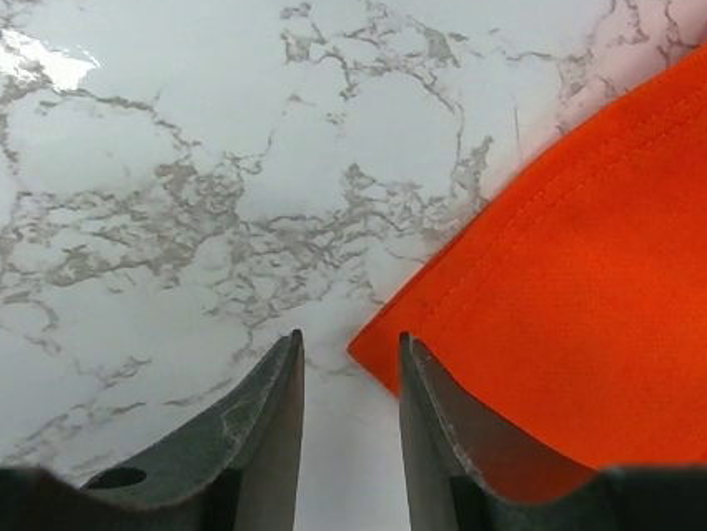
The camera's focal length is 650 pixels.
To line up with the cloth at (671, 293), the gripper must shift right.
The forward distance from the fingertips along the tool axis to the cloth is 3.2 centimetres.
